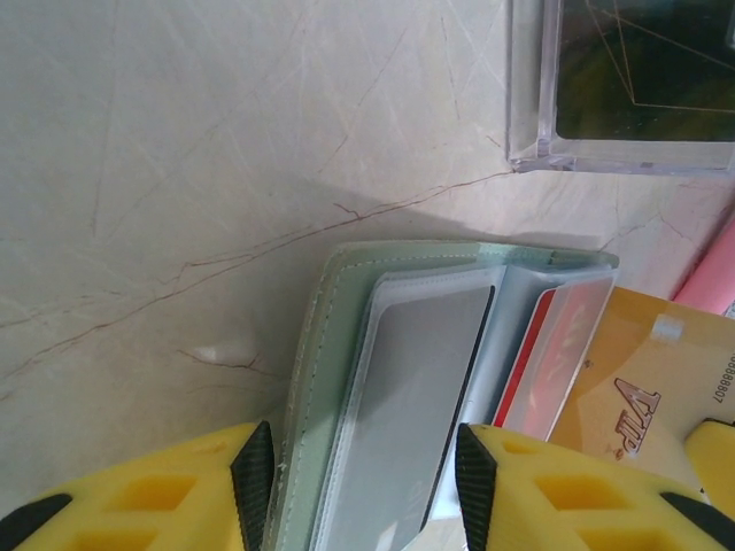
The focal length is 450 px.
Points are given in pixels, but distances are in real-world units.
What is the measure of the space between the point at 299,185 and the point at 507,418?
105 millimetres

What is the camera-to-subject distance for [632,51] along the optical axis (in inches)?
3.91

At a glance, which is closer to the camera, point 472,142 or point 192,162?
point 192,162

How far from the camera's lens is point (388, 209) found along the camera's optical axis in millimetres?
103

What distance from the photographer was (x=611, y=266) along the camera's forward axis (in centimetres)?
18.2

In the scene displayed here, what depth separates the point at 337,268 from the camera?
0.287 feet

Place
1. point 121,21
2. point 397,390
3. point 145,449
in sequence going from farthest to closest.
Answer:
1. point 397,390
2. point 145,449
3. point 121,21

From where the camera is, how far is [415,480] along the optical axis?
0.130 meters

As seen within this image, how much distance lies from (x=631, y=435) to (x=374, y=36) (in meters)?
0.175

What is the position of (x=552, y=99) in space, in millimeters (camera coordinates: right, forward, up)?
(48, 111, 44)

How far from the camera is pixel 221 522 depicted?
0.204ft

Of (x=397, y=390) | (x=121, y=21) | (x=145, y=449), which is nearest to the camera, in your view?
(x=121, y=21)

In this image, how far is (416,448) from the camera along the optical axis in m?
0.125

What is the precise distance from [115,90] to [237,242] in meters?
0.031

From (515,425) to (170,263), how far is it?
0.126 meters

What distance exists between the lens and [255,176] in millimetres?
81

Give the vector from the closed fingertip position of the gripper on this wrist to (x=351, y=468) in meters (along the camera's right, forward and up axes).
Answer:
(-0.003, 0.013, -0.010)

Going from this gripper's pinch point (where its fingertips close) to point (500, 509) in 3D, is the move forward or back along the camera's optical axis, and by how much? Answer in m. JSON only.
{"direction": "back", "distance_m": 0.026}

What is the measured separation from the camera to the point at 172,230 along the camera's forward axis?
0.249 ft

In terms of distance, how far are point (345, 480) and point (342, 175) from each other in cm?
7.0

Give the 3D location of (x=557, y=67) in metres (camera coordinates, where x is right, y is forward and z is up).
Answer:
(0.047, 0.108, 0.051)

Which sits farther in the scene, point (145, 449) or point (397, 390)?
point (397, 390)

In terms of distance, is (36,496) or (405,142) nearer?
(36,496)

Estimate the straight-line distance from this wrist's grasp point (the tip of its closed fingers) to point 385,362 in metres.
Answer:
0.019

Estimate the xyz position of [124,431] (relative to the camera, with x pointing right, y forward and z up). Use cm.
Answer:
(-4.4, 8.4, -2.9)

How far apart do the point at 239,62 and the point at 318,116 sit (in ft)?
0.057

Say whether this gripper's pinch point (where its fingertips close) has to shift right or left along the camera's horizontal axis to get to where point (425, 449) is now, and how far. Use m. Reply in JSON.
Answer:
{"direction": "right", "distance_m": 0.018}
